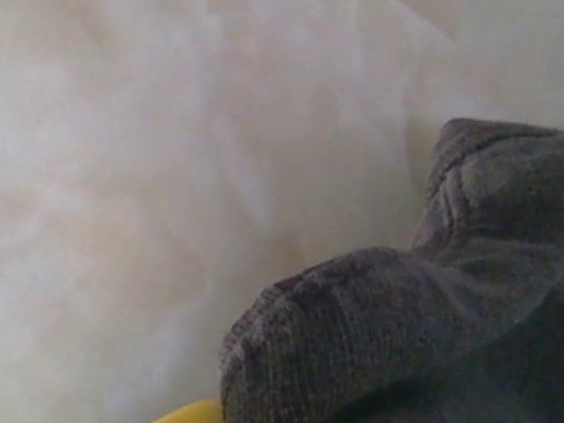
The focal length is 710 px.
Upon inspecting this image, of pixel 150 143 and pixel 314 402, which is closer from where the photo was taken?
pixel 314 402

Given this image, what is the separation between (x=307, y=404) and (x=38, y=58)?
0.113 metres

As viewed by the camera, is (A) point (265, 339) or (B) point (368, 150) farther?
(B) point (368, 150)

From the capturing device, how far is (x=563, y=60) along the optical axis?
0.619ft

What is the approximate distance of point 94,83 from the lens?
159mm

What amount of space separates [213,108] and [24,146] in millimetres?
44

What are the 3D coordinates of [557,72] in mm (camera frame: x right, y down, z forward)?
(72, -37, 189)

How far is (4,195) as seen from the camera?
15.7 centimetres

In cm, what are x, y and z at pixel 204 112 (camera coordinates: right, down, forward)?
(-1.8, -2.3, 16.7)

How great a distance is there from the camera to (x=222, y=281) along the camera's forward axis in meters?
0.173

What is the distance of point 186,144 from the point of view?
0.166 m

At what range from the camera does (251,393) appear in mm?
76

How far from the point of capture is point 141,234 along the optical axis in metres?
0.167

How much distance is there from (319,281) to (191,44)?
0.098m

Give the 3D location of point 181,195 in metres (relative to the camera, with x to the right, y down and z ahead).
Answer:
(-0.024, -0.004, 0.168)

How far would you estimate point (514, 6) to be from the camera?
0.601 ft

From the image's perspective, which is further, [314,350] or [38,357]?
[38,357]

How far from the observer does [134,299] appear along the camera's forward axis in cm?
16.8

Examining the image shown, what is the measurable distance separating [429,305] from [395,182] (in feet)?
0.327
